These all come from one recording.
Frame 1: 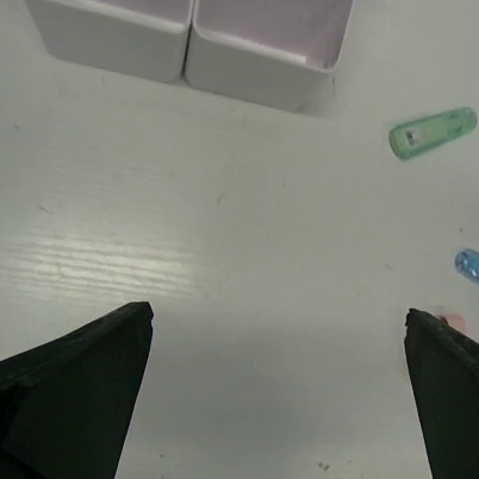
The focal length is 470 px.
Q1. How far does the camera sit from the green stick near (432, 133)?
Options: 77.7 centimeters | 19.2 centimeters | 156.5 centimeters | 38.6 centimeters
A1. 38.6 centimeters

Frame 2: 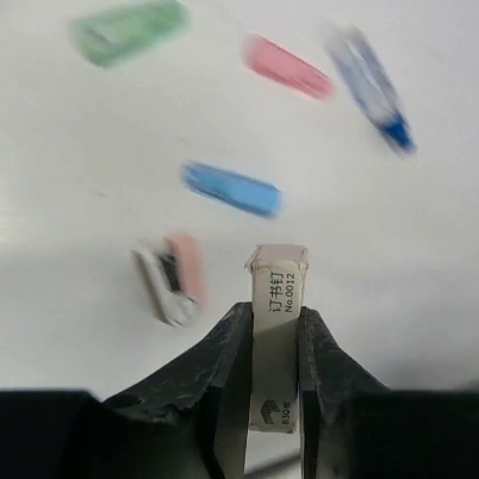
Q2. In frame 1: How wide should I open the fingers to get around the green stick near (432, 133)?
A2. 2.6 centimeters.

